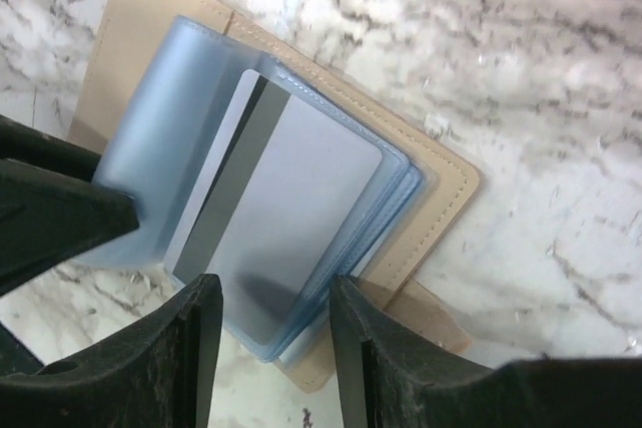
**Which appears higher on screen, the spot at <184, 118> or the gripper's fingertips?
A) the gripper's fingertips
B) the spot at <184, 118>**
B

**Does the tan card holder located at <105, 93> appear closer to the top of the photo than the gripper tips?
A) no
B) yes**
B

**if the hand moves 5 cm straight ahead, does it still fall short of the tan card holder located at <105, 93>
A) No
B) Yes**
B

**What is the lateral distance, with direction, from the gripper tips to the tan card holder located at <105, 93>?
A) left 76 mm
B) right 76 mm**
A

